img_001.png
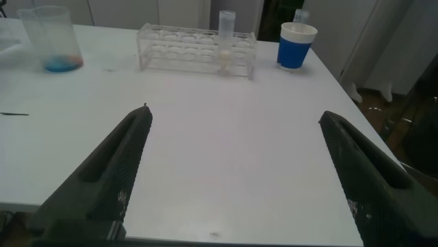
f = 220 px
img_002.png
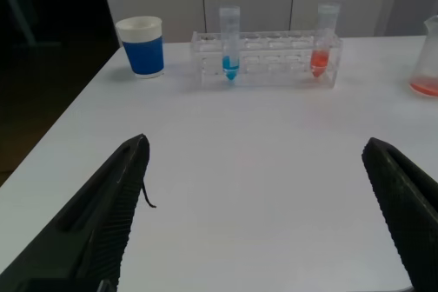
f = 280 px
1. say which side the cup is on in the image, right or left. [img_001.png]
right
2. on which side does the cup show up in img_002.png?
left
